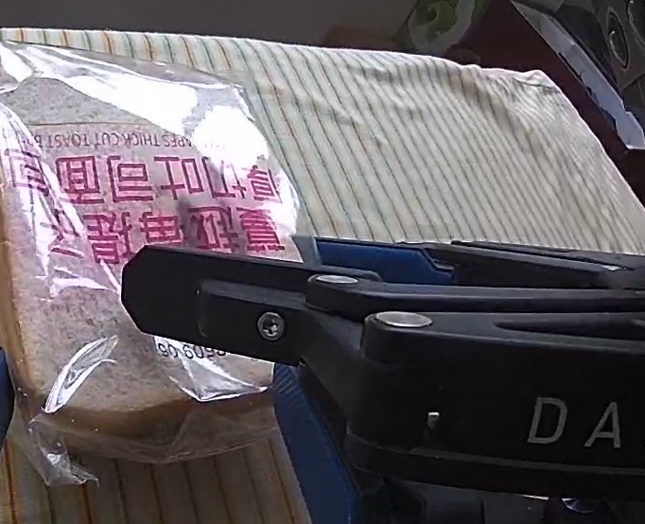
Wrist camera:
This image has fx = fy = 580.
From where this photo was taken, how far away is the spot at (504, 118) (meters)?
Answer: 0.349 meters
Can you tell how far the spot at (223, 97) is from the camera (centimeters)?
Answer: 16.8 centimeters
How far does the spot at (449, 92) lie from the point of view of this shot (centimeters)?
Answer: 33.8 centimeters
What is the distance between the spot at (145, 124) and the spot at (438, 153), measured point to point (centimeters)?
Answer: 18.4 centimeters
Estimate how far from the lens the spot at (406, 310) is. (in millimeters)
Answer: 82 millimeters
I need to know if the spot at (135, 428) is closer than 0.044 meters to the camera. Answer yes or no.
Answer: no
